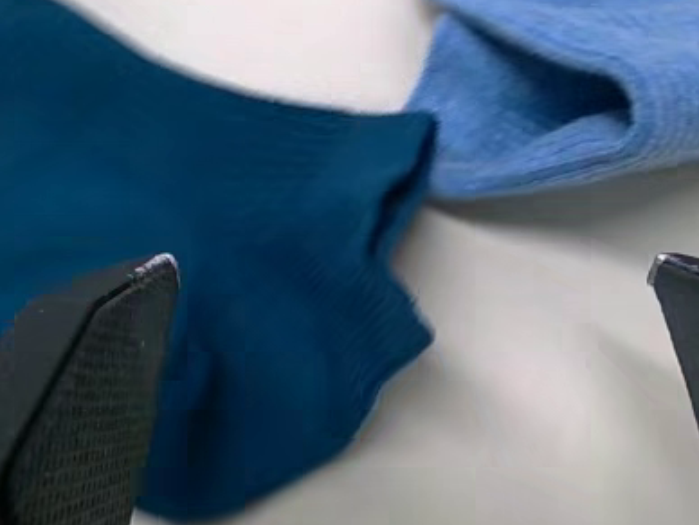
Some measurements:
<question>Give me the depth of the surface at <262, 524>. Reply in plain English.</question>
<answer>The surface at <262, 524> sits 119 mm from the camera.</answer>
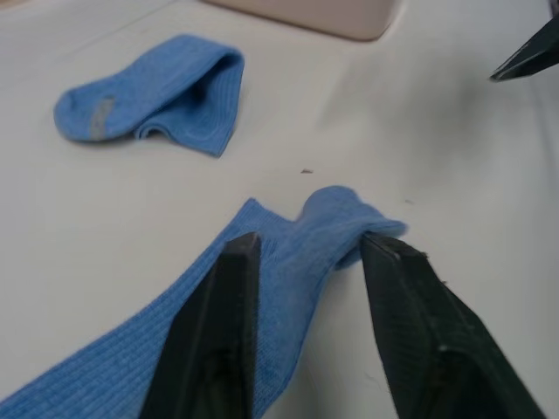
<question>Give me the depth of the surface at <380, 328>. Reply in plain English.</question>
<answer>The surface at <380, 328> sits 80 mm from the camera.</answer>
